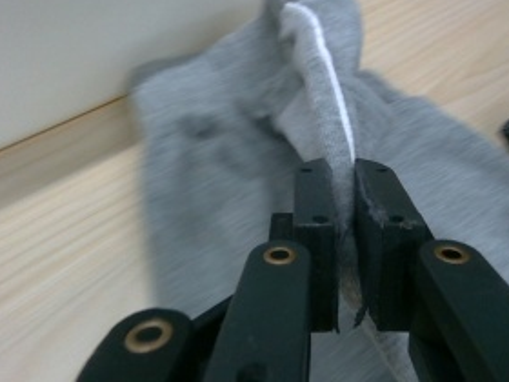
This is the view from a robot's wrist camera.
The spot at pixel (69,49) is 5 cm above the tabletop.
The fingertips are 9 cm off the tabletop.
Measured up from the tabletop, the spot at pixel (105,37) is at 5 cm.
